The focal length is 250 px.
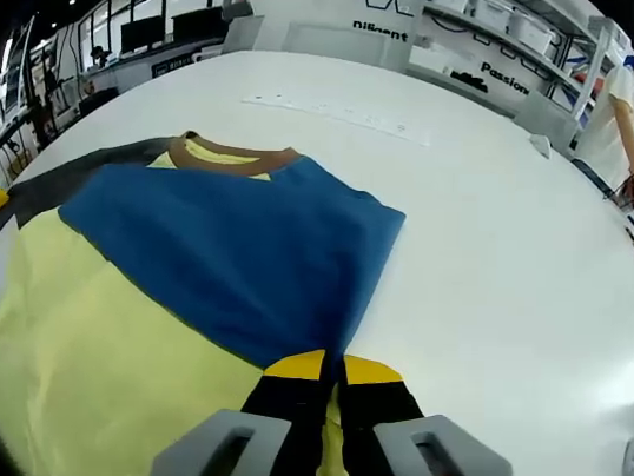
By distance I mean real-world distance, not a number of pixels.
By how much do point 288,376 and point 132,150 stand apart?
0.29 m

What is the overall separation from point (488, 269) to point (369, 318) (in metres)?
0.12

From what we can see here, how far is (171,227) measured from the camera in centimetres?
15.0

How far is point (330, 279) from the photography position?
0.14 meters

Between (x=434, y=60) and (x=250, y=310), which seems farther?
(x=434, y=60)

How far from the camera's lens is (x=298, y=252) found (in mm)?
151

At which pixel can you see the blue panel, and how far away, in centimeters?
[244,240], 15.4 centimeters

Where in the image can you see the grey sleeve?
(67, 170)

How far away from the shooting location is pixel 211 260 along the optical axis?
0.466 ft

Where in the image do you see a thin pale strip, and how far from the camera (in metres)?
(338, 117), 0.319 metres

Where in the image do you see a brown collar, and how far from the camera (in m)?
(232,158), 0.218 m

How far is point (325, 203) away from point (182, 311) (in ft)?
0.39

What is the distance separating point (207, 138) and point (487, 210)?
1.059 ft

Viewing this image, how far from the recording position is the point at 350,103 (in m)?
0.37

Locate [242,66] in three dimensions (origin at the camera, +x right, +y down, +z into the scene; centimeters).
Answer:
(-21.2, -47.2, 54.4)

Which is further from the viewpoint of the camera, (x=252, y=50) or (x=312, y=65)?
(x=252, y=50)

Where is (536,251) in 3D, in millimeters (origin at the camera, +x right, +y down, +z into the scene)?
(235, 14, 190)

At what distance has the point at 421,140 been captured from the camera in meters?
0.31

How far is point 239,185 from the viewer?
180 mm

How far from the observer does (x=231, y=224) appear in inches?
6.31

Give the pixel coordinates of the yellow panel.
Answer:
(103,358)

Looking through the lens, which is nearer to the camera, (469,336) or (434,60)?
(469,336)
